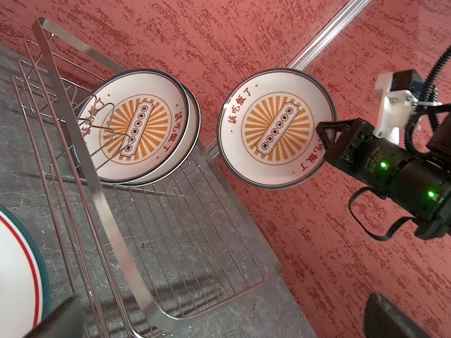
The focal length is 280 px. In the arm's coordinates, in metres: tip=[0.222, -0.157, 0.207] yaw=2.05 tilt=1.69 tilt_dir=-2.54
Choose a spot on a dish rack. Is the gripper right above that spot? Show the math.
Dish rack: pixel (164, 247)
Spot straight below the gripper: below the image
Offset right in the image ≈ 0.075 m
Offset up in the image ≈ 0.314 m
Image right, in the arm's axes = (cos(yaw), sin(yaw)) = (cos(2.05), sin(2.05)) = (-0.461, 0.887)
Image up, in the arm's axes = (-sin(yaw), cos(yaw)) = (-0.887, -0.461)
Move = offset right × image right + offset up × image up = 0.075 × (-0.461, 0.887) + 0.314 × (-0.887, -0.461) = (-0.313, -0.078) m
Target = tip + move = (0.222, -0.157) + (-0.313, -0.078) = (-0.091, -0.235) m
Distance to move = √((-0.313)² + (-0.078)²) = 0.323 m
Lined up (within 0.02 m)? 0.323 ≥ 0.02, so no
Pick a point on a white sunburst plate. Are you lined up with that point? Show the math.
White sunburst plate: pixel (139, 103)
Spot straight below the gripper: below the image
Offset right in the image ≈ -0.096 m
Offset up in the image ≈ 0.363 m
Image right, in the arm's axes = (cos(yaw), sin(yaw)) = (cos(2.05), sin(2.05)) = (-0.461, 0.887)
Image up, in the arm's axes = (-sin(yaw), cos(yaw)) = (-0.887, -0.461)
Move = offset right × image right + offset up × image up = -0.096 × (-0.461, 0.887) + 0.363 × (-0.887, -0.461) = (-0.278, -0.252) m
Target = tip + move = (0.222, -0.157) + (-0.278, -0.252) = (-0.056, -0.409) m
Distance to move = √((-0.278)² + (-0.252)²) = 0.375 m
Lined up (within 0.02 m)? 0.375 ≥ 0.02, so no
